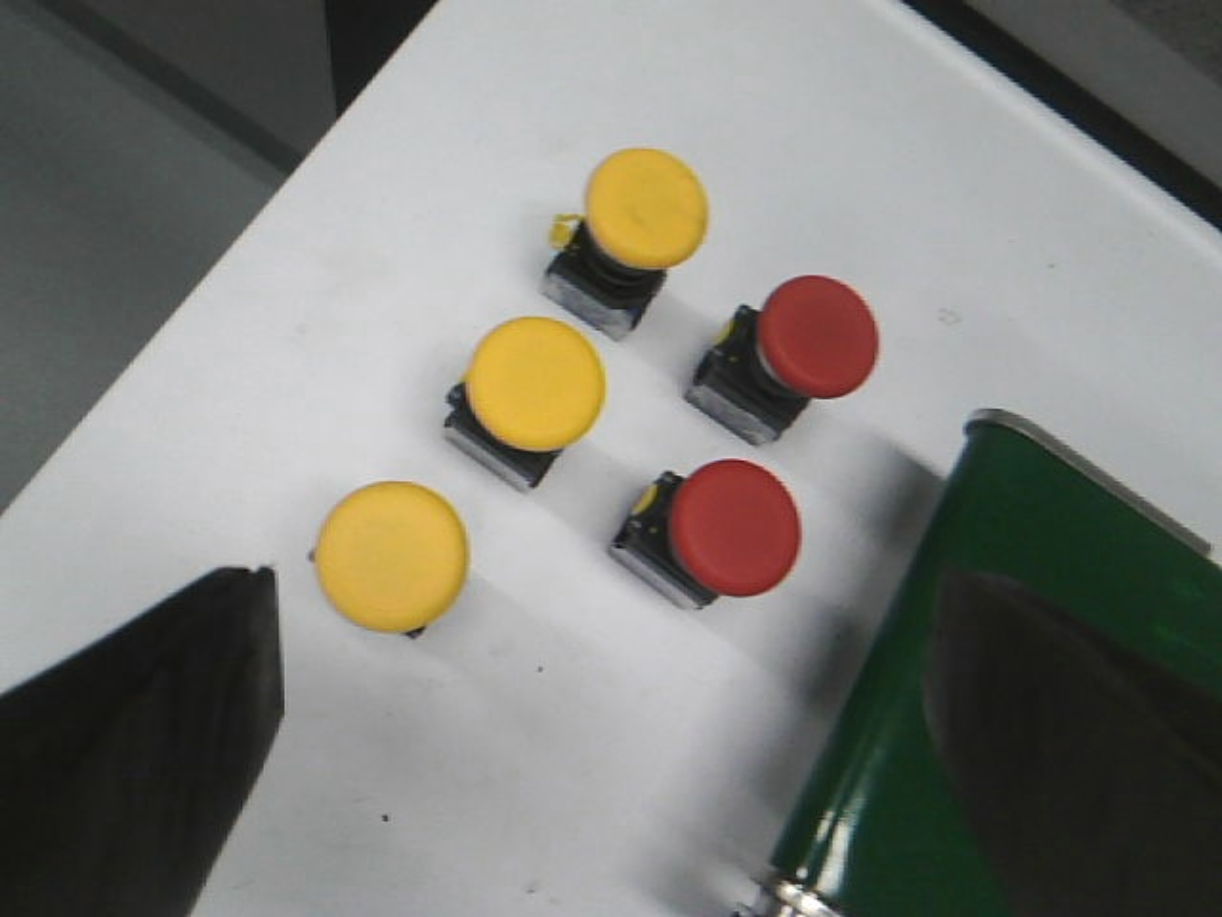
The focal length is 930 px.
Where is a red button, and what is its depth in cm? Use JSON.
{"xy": [736, 530], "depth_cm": 25.8}
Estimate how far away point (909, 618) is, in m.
0.274
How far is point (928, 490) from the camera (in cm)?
35.6
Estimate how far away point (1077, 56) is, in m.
0.393
